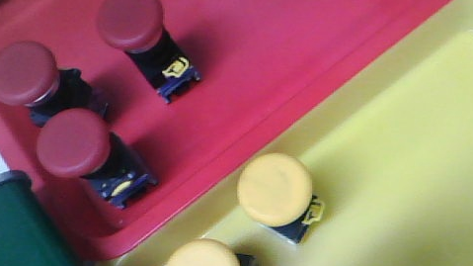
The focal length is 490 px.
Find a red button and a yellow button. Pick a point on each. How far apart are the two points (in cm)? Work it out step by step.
Red button: at (74, 142), depth: about 26.0 cm
Yellow button: at (274, 183), depth: about 24.9 cm
Difference across the image: about 10.8 cm
Depth difference = 26.0 - 24.9 = 1.1 cm
Straight-line distance = sqrt(difference across the image^2 + depth difference^2) = sqrt(10.8^2 + 1.1^2) = 10.9 cm
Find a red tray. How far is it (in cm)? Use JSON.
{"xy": [275, 34], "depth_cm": 35.2}
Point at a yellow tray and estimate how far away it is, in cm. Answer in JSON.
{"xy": [453, 158], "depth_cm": 32.1}
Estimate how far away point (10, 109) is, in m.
0.34
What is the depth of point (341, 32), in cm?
34.8
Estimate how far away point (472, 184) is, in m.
0.32
